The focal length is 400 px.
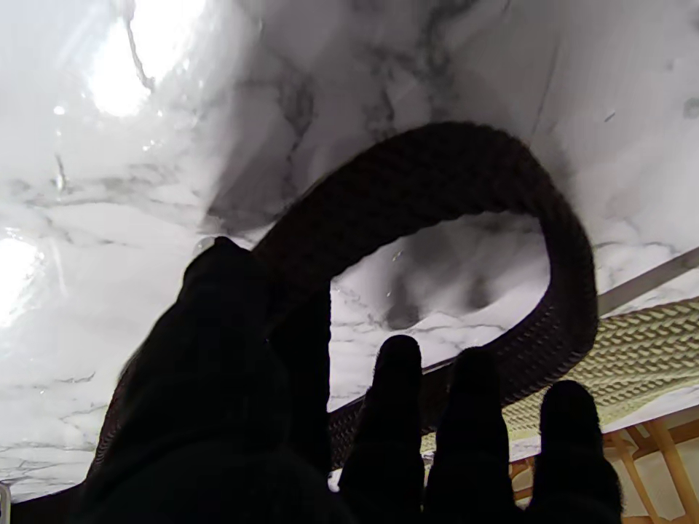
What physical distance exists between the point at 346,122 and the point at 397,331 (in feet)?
0.359

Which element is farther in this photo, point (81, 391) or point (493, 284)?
point (81, 391)

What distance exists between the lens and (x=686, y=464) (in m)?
0.498

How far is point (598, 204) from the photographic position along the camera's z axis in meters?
0.131

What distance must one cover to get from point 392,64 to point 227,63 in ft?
0.115

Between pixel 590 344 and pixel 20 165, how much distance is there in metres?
0.193

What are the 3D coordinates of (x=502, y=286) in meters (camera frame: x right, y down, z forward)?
(0.064, 0.010, 0.163)

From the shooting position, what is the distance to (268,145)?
0.102m

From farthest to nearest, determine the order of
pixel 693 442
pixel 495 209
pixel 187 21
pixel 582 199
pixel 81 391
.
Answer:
pixel 693 442 > pixel 81 391 > pixel 582 199 > pixel 495 209 > pixel 187 21

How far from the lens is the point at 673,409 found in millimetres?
363

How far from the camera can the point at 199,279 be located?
0.082 meters

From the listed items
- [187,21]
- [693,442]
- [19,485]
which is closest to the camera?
[187,21]

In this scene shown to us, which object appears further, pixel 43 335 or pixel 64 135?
pixel 43 335

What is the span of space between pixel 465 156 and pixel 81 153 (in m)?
0.091

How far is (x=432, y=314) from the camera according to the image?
173 millimetres

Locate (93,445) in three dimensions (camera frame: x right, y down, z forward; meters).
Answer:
(-0.155, 0.112, 0.247)

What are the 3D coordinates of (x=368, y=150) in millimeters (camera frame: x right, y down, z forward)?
(5, -28, 101)

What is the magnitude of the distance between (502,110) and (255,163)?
0.064m

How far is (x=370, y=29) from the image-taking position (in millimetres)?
83

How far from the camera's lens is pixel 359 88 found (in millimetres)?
93

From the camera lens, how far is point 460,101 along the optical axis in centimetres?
9.7

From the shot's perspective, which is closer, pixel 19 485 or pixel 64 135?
pixel 64 135

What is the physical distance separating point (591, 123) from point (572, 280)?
0.056 meters
